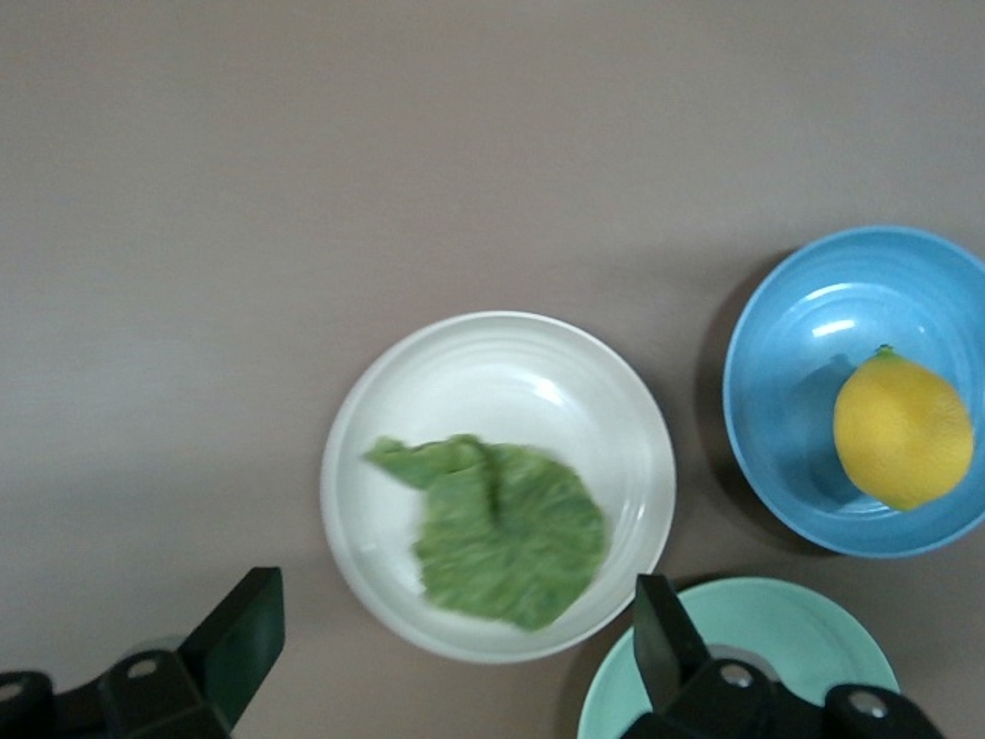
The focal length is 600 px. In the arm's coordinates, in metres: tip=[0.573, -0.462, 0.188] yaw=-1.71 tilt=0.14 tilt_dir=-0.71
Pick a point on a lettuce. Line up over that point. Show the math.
Lettuce: at (500, 531)
Spot straight below the gripper: (457, 495)
Gap right in the image ~ 0.024 m
Gap up in the image ~ -0.022 m
Image right, in the arm's axes = (cos(yaw), sin(yaw)) = (cos(-1.71), sin(-1.71)) = (-0.139, -0.990)
Image up, in the arm's axes = (-sin(yaw), cos(yaw)) = (0.990, -0.139)
Move = gap right * image right + gap up * image up = 0.024 * (-0.139, -0.990) + (-0.022) * (0.990, -0.139) = (-0.025, -0.021) m
Target = tip + move = (0.573, -0.462) + (-0.025, -0.021) = (0.548, -0.483) m
Length of the move = sqrt((-0.025)**2 + (-0.021)**2) = 0.033 m
Lined up already (within 0.02 m)? 0.033 >= 0.02, so no
